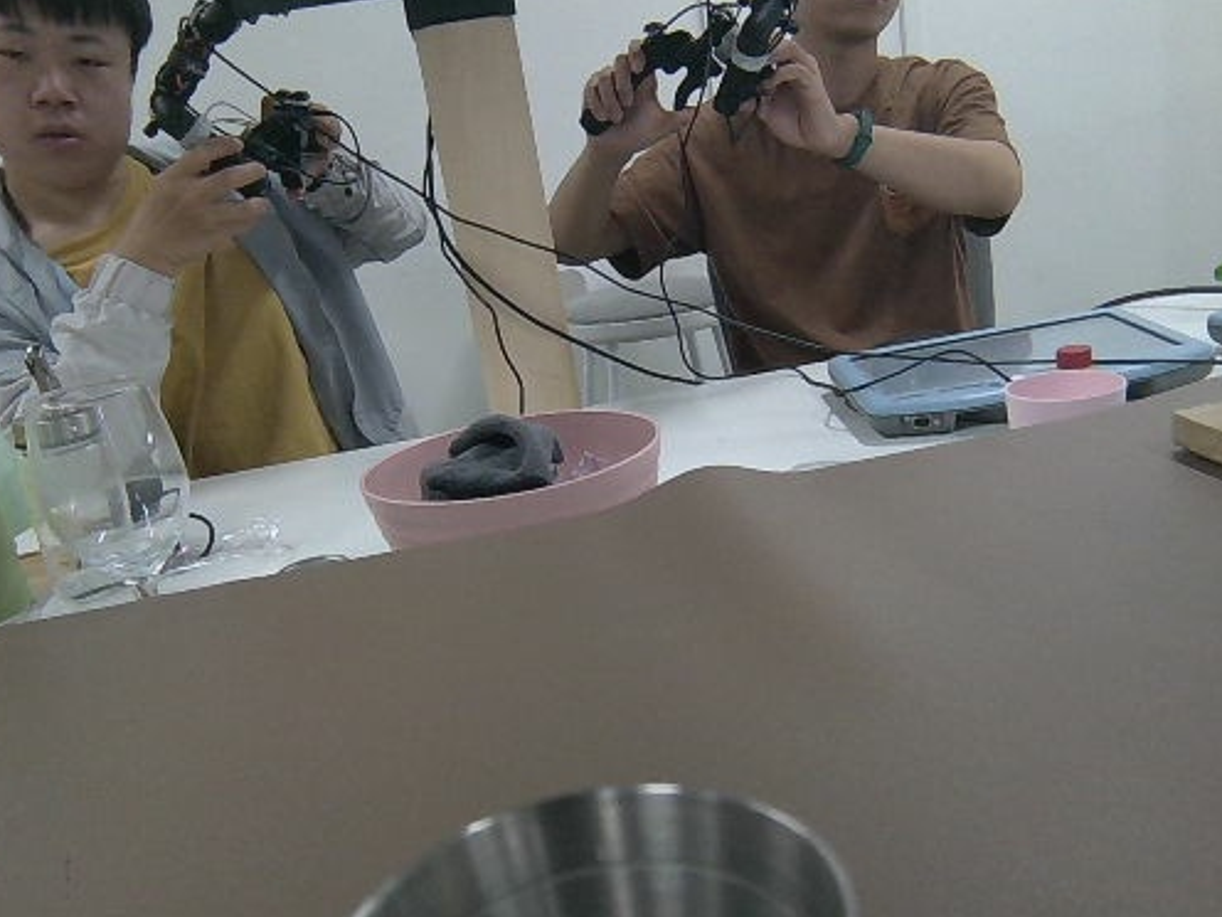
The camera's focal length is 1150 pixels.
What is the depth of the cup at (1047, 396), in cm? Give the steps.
True span ~ 8.1 cm
Edge pixels: (1007, 404), (1123, 382)
Apparent span = sqrt((1123 - 1007)**2 + (404 - 382)**2) = 118 px
Distance from the camera = focal length * true span / apparent span = 1150 * 8.1 / 118 = 78.9 cm
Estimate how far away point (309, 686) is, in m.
0.440
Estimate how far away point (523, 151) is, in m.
1.098
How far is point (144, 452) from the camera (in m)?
0.637
